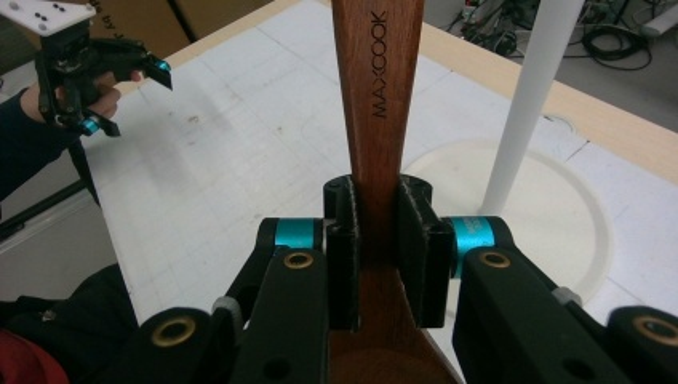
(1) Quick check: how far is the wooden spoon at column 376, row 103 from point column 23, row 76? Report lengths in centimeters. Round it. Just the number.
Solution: 248
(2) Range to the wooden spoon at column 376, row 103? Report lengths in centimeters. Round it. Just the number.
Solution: 9
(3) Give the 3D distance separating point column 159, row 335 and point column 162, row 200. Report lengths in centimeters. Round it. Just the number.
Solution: 45
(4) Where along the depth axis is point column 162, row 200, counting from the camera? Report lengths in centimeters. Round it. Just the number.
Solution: 45
